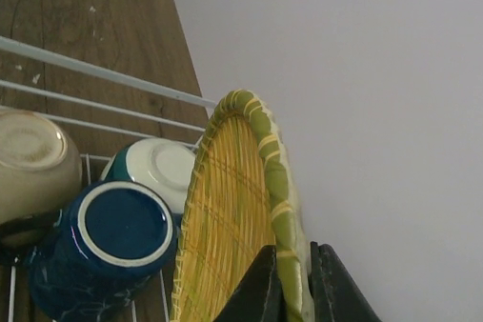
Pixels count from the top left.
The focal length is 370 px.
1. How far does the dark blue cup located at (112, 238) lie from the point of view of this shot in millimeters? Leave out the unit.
260
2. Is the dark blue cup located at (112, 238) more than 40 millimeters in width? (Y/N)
Y
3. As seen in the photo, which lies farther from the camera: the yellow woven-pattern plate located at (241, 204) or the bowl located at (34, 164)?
bowl
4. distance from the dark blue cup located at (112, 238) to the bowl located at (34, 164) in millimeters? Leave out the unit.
87
